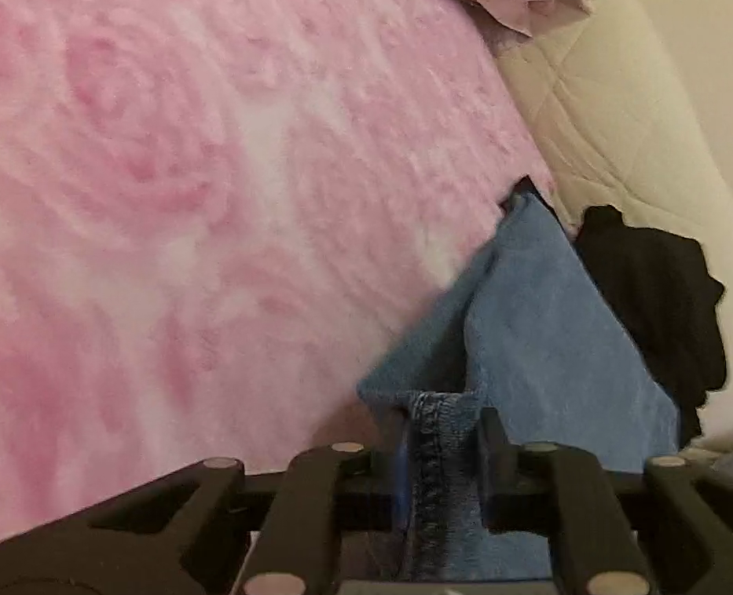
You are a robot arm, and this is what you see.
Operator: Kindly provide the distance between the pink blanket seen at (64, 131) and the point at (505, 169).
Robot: Roughly 21.0 inches
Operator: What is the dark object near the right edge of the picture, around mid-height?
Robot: A crumpled black cloth
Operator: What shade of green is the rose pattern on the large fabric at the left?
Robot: The rose pattern is pink and white, not green.
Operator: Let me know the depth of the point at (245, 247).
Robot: Roughly 8.8 inches
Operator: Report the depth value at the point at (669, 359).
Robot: Roughly 20.1 inches
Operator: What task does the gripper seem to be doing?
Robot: Picking up or folding a denim garment
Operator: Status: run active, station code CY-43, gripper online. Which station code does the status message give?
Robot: CY-43
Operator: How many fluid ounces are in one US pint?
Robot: 16 fluid ounces
